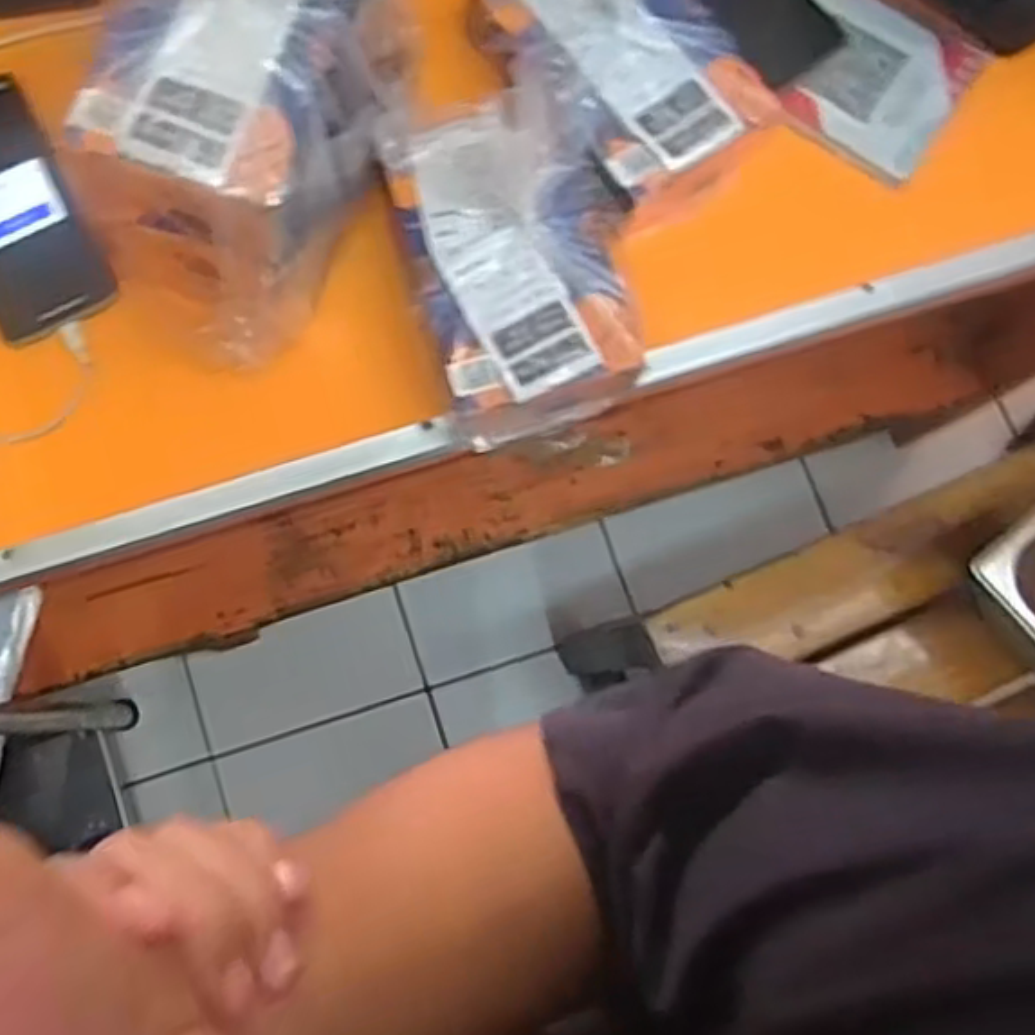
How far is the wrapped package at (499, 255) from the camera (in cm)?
60.3
